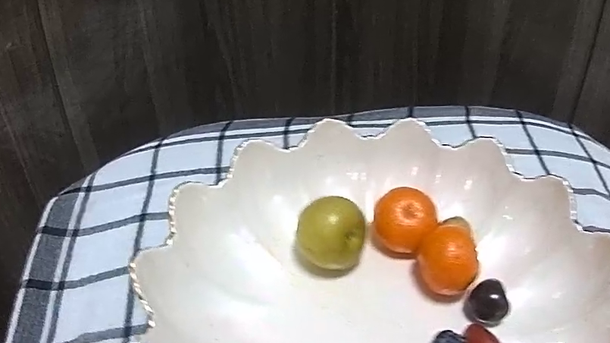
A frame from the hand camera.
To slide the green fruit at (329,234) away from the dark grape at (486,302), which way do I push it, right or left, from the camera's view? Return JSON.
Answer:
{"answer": "left"}
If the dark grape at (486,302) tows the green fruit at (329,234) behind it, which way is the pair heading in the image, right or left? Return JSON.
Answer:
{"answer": "right"}
